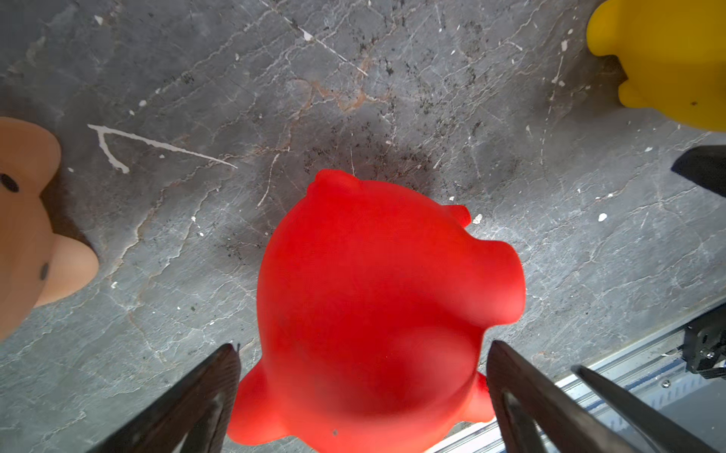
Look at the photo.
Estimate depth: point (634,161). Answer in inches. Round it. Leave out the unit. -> 8
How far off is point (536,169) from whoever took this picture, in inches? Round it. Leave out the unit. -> 7
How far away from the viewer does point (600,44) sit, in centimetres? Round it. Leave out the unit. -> 16
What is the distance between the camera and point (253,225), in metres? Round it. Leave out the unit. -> 0.16
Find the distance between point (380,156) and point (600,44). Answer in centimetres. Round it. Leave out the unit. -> 15
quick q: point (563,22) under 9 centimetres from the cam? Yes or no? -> No.
